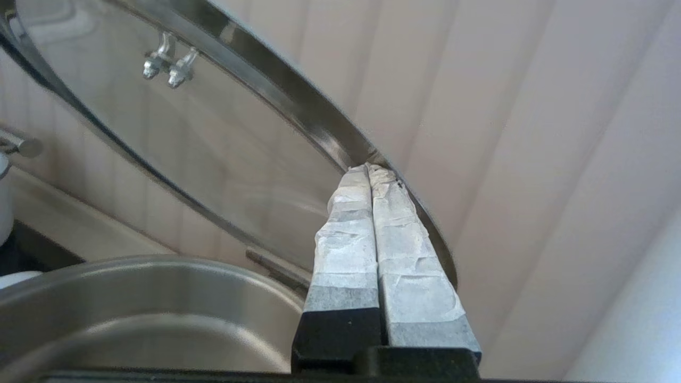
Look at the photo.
What distance is the spot at (547, 298) from the camera at?
A) 35.1 cm
B) 4.5 cm
C) 8.9 cm
D) 17.7 cm
Answer: A)
Note to self: check how much farther the spot at (169, 282) is from the camera than the spot at (523, 65).
A) 3.0 cm
B) 5.1 cm
Answer: B)
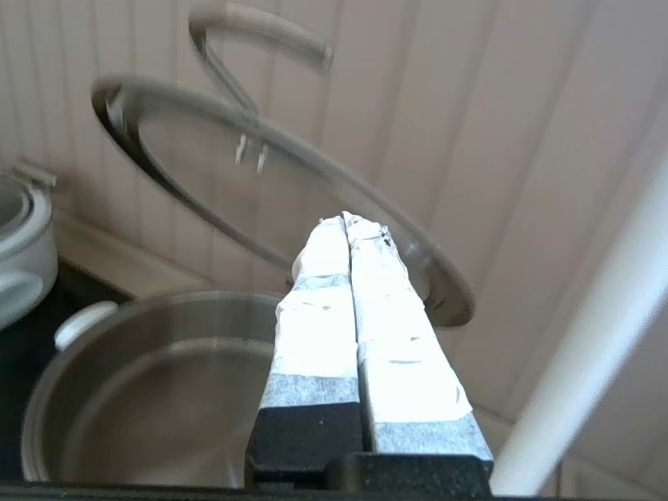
What distance is the pot near (155, 396) from the camera at?
A) 66.6 cm
B) 47.4 cm
Answer: B)
Note to self: check how much farther the spot at (3, 140) is from the camera than the spot at (492, 416).
A) 16.5 cm
B) 23.9 cm
Answer: B)
